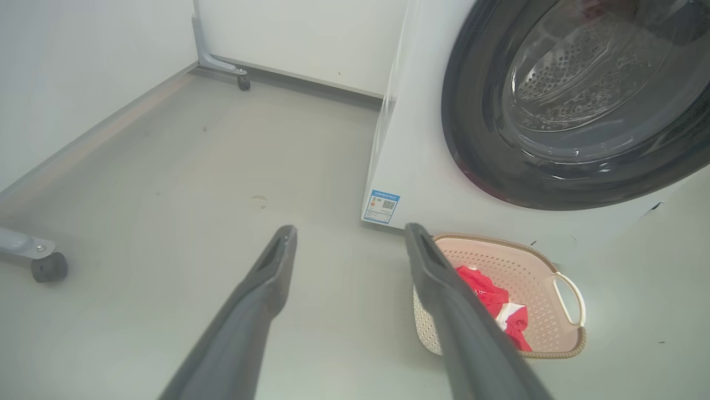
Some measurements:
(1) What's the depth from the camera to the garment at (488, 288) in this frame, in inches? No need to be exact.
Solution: 23
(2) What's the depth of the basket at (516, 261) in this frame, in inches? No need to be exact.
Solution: 24
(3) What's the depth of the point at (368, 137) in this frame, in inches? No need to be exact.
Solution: 41
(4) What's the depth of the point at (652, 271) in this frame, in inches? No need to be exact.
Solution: 33
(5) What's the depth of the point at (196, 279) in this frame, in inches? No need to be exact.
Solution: 22
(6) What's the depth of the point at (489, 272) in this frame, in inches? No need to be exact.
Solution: 26
